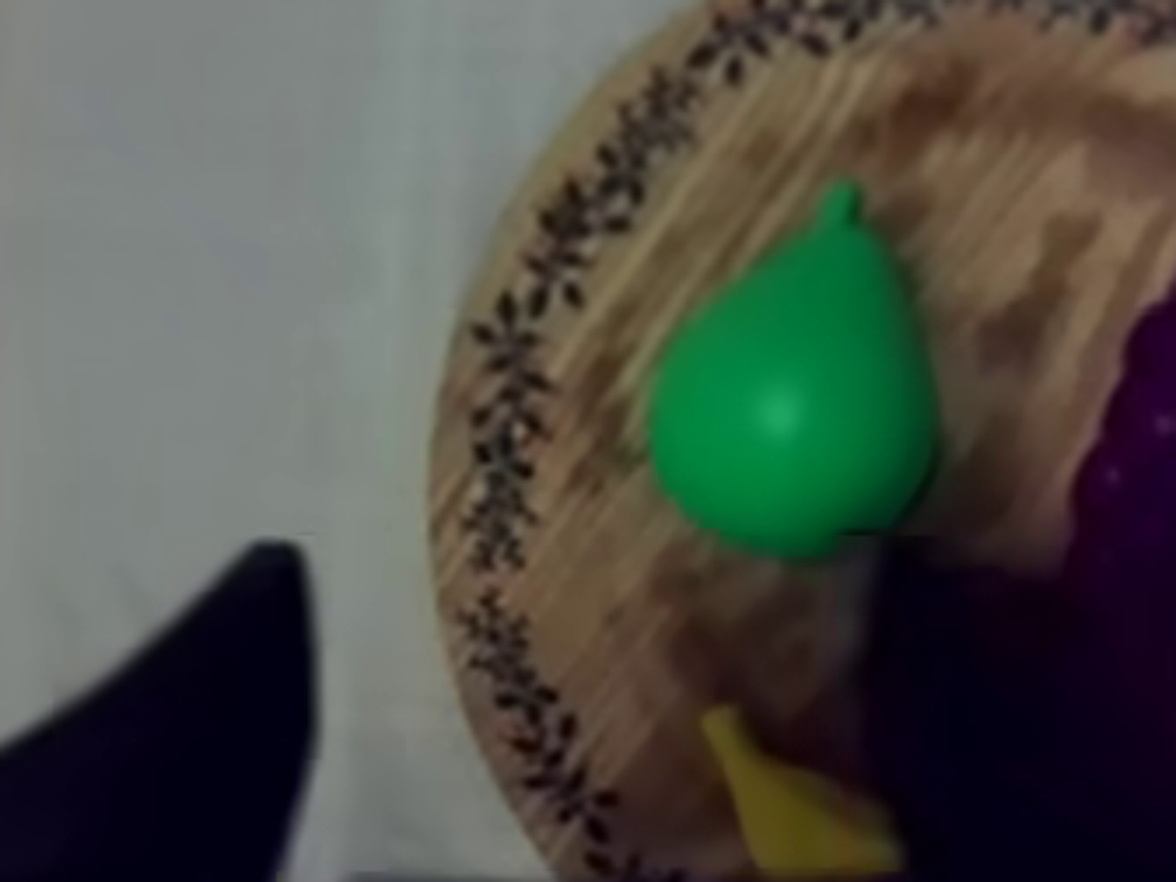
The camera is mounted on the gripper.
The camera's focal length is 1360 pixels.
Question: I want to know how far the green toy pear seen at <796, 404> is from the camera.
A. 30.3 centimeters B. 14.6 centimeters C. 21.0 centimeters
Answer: A

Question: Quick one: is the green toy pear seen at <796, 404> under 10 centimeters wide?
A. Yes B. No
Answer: A

